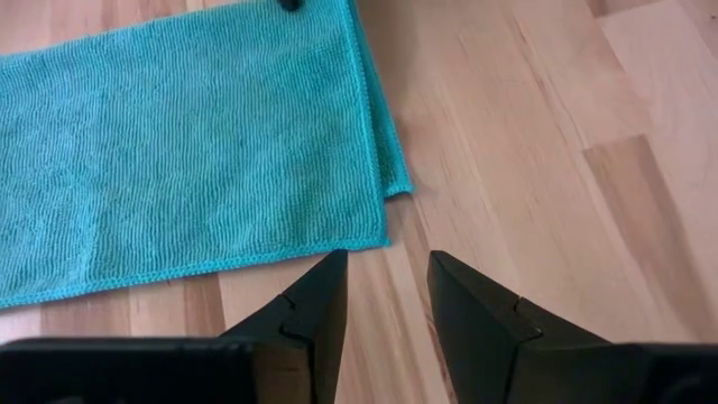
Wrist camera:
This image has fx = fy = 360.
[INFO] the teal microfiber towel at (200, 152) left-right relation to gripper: left
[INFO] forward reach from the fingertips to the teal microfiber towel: 6.8 cm
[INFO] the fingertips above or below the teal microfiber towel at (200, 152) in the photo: below
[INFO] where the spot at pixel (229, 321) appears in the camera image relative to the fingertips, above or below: below
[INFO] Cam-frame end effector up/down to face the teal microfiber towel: up
